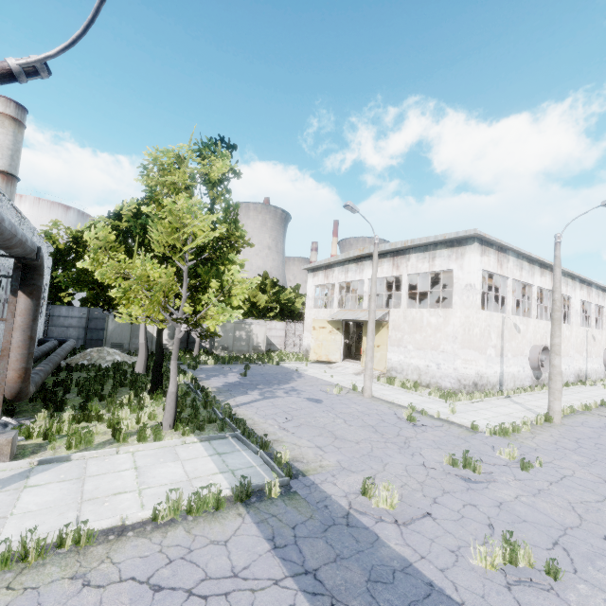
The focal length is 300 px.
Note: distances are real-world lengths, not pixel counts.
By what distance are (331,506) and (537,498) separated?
16.7 feet

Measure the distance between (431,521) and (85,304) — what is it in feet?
127

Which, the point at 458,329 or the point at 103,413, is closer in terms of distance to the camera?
the point at 103,413

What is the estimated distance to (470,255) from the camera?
1895cm

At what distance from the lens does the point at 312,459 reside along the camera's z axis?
8.38 meters

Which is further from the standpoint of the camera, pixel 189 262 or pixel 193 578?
pixel 189 262

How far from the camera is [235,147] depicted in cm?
1086

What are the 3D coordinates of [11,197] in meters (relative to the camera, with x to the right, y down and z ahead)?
(-56.21, -20.38, 58.50)

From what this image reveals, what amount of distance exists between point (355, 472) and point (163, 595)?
4.98 meters

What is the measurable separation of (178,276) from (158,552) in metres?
8.73

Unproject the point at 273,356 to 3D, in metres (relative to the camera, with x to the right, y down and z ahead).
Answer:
(-2.98, 5.34, 30.25)

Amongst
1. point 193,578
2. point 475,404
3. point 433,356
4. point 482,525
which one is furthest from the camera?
point 433,356

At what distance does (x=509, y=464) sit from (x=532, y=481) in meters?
0.99

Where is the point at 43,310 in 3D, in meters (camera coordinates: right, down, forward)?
(-18.67, 0.51, 21.77)

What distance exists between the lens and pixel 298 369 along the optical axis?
24.4 m

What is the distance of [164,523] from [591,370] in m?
39.9

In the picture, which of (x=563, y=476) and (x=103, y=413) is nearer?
(x=563, y=476)

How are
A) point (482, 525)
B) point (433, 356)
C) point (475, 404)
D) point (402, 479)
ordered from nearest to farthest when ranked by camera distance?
point (482, 525), point (402, 479), point (475, 404), point (433, 356)

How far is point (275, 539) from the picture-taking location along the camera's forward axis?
5.21 m

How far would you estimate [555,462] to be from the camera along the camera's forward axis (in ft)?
31.0

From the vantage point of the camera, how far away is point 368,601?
4148mm

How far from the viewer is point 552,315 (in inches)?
571

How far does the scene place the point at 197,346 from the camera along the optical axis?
27.5m
